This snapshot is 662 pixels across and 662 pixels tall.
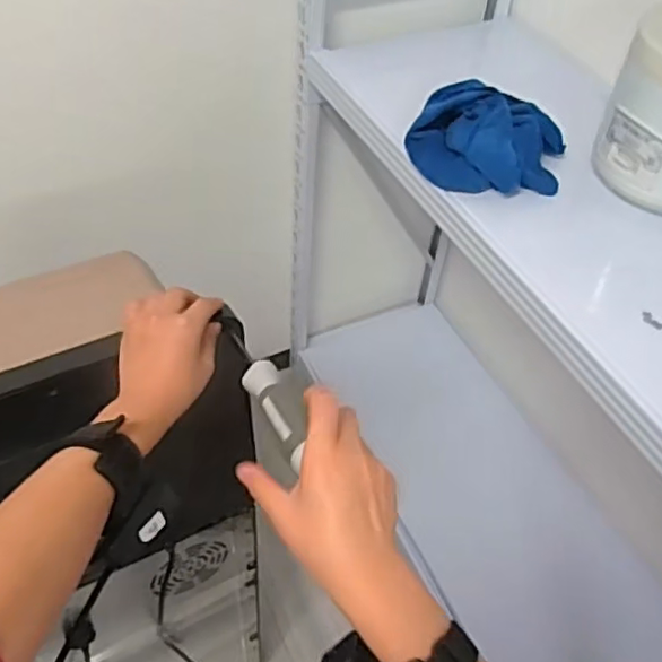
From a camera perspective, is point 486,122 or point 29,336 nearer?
point 29,336

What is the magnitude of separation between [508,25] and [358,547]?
1.197 metres

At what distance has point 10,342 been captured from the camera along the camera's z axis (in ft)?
1.875

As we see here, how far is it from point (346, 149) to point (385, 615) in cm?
119.8

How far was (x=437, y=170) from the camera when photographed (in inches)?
36.65

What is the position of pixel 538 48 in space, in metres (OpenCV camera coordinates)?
(0.389, -0.531, 1.294)

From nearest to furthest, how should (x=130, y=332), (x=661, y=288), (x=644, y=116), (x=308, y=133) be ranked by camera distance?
(x=130, y=332), (x=644, y=116), (x=661, y=288), (x=308, y=133)

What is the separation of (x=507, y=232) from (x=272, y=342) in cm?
76.3

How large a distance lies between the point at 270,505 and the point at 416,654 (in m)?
0.120

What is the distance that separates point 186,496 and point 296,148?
31.31 inches

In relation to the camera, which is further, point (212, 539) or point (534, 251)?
point (534, 251)

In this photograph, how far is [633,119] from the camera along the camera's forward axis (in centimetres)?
85.4

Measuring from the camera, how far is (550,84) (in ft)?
4.122

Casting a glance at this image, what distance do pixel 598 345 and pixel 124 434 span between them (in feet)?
2.485

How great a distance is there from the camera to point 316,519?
404 millimetres

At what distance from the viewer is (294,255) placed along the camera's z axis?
1.556 metres

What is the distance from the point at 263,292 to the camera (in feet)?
5.274

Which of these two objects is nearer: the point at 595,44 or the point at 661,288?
the point at 661,288

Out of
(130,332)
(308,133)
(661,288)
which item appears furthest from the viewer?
(308,133)

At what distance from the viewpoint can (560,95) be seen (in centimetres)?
123.9

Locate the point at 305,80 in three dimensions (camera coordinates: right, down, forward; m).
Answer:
(-0.045, -0.444, 1.222)

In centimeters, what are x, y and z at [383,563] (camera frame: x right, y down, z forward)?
(3.0, 13.5, 40.0)

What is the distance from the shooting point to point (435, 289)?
1.860m
